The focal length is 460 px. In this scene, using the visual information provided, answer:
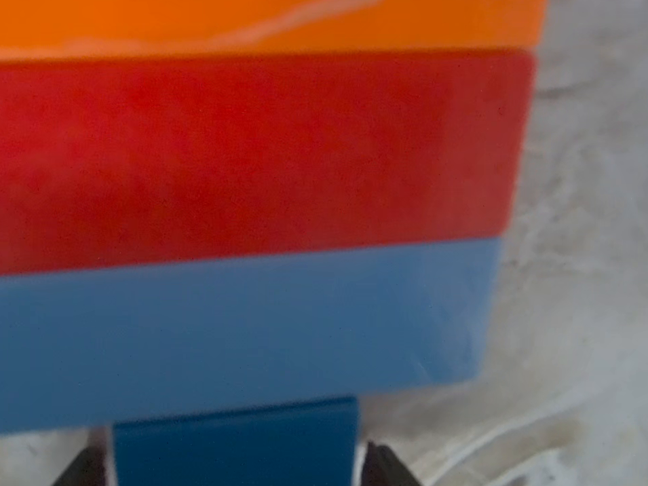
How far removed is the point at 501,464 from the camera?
4.96 inches

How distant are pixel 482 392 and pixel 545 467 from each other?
0.032 metres

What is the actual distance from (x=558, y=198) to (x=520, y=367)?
37 mm

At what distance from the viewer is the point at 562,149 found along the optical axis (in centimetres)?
9.6

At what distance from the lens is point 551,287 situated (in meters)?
0.109

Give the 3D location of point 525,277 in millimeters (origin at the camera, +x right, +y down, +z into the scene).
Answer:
(40, 6, 106)

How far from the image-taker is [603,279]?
11.2cm

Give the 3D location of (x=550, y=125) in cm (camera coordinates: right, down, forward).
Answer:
(4.1, -2.1, 9.3)

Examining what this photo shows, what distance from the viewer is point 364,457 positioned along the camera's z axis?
11.0 centimetres

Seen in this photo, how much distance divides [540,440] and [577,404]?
12 millimetres

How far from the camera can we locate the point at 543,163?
0.316 ft

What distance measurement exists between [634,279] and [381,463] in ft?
0.222

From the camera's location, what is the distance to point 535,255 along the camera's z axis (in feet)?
0.342

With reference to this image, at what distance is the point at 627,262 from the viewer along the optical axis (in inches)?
4.42

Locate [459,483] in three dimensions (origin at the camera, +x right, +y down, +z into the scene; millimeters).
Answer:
(31, 54, 125)

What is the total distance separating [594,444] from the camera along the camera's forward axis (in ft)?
0.435
